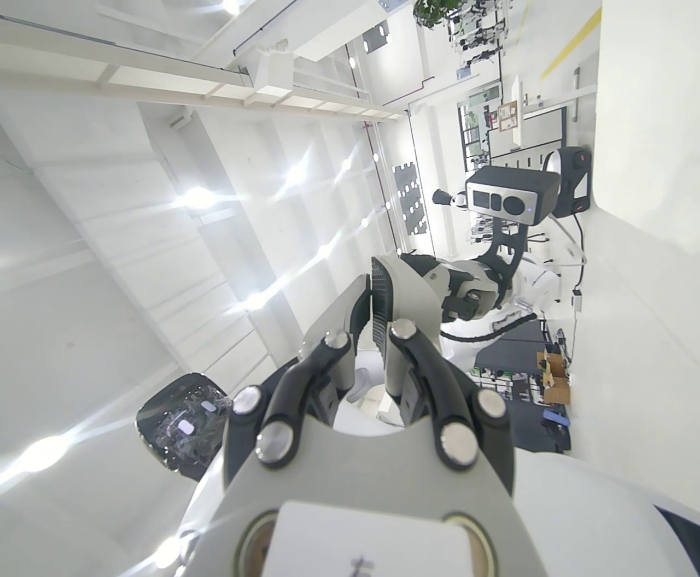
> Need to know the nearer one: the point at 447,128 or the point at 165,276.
The point at 165,276
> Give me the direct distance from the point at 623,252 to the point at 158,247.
~18 feet
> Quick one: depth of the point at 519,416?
~13 feet
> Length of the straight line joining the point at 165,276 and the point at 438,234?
~21 feet
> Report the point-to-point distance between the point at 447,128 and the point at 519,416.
~22 feet
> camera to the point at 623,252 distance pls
~6 feet
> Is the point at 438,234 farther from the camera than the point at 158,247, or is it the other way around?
The point at 438,234
